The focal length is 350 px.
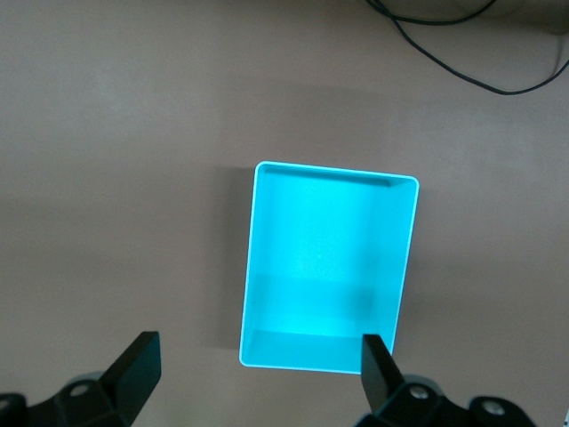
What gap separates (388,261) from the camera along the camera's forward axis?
580 millimetres

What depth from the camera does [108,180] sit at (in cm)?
58.5

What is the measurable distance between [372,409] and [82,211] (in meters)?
0.61

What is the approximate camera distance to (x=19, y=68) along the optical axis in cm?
55.2

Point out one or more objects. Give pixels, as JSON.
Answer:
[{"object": "bin", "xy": [253, 268]}]

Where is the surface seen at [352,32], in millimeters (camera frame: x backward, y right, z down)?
(-564, 109, -301)

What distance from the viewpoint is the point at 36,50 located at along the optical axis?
54.8 cm

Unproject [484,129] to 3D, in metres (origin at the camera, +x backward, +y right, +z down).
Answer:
(-0.597, 0.348, -0.150)

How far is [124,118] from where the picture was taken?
57.0cm

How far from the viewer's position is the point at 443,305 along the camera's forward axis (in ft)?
2.11

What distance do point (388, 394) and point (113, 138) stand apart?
23.44 inches

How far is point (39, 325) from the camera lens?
61.9 centimetres

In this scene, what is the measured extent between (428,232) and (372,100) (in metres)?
0.26

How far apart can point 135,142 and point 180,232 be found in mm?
170

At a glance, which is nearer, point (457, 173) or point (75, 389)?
point (75, 389)

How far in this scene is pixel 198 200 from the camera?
23.47 inches

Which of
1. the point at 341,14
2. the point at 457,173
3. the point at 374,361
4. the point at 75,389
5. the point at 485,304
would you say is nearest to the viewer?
the point at 75,389

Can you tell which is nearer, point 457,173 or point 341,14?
point 341,14
